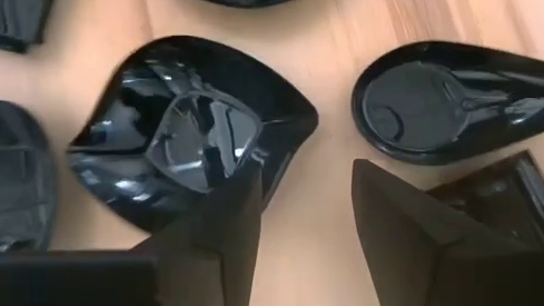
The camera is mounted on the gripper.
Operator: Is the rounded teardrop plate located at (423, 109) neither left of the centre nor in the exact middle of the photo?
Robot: yes
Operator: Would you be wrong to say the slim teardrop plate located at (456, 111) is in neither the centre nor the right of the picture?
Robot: yes
